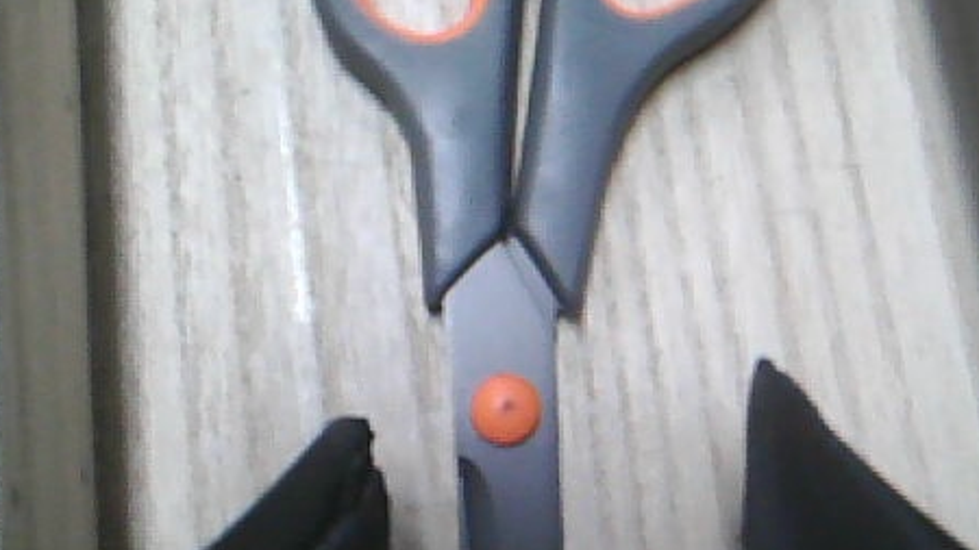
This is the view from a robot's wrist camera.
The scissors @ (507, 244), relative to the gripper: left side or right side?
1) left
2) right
1
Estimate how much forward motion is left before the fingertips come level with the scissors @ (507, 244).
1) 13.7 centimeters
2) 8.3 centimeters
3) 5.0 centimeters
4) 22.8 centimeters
3
